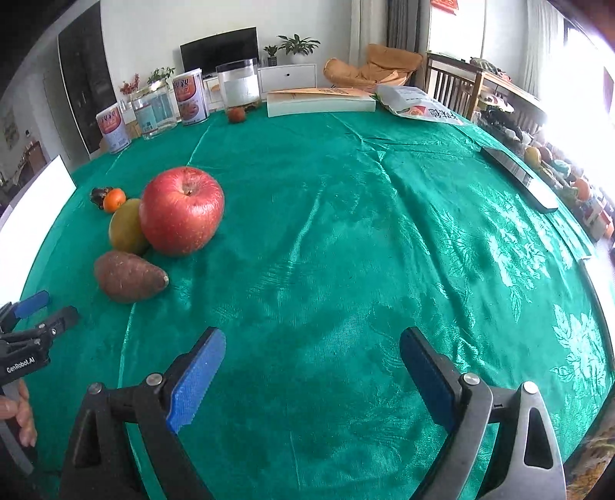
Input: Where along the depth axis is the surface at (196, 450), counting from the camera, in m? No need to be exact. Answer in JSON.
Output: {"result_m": 0.09}
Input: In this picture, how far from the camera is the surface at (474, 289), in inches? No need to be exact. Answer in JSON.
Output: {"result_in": 6}
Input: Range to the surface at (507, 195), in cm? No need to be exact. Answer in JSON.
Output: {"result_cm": 22}
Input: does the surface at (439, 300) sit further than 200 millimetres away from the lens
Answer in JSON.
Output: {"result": false}
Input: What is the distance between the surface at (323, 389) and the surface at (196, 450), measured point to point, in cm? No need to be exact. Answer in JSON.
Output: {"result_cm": 8}
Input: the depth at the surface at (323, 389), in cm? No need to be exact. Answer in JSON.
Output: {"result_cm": 12}
